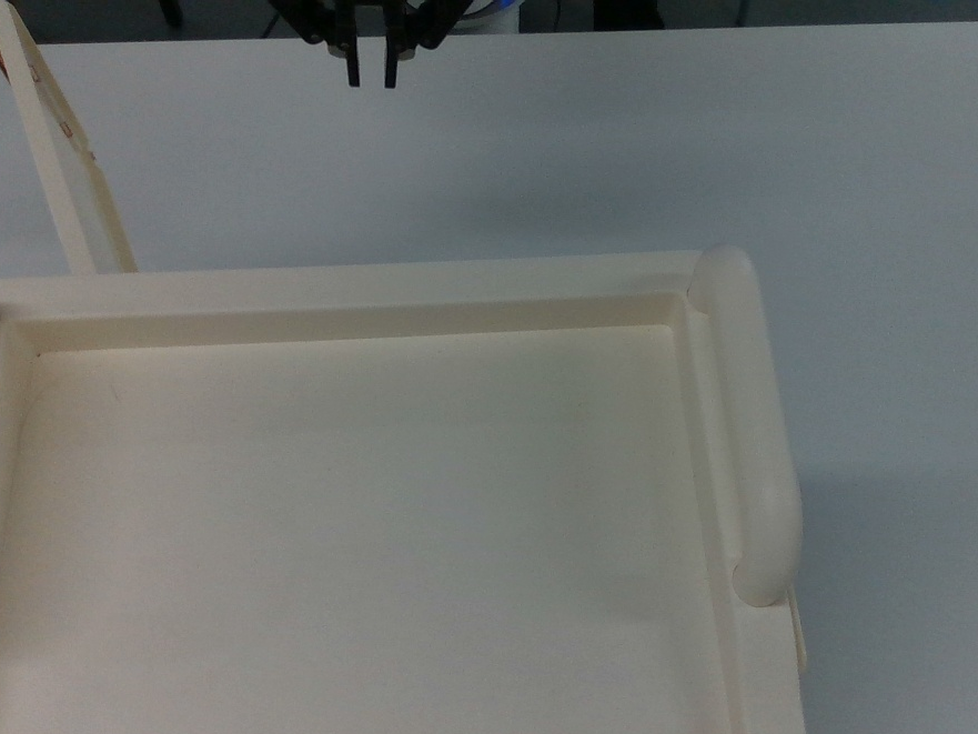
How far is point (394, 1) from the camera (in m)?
0.60
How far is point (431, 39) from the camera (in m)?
0.64
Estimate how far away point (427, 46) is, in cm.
64.3
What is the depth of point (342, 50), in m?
0.65
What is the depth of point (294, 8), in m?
0.61
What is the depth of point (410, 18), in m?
0.64
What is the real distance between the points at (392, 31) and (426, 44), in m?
0.02
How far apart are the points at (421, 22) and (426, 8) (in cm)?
1.0
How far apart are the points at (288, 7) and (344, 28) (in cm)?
3.7
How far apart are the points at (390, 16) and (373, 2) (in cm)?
1.2
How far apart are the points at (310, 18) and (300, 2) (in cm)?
1.1
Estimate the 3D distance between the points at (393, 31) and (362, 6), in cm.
2.8
